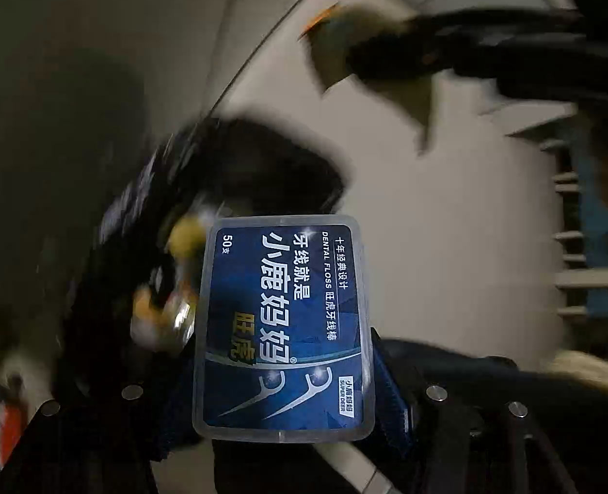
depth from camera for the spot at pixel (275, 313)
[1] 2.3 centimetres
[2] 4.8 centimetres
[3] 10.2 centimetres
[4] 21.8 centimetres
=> 3
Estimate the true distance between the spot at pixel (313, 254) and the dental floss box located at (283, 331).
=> 3.0 centimetres
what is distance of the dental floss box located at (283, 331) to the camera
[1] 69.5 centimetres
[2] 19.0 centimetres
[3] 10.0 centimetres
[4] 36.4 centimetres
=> 3
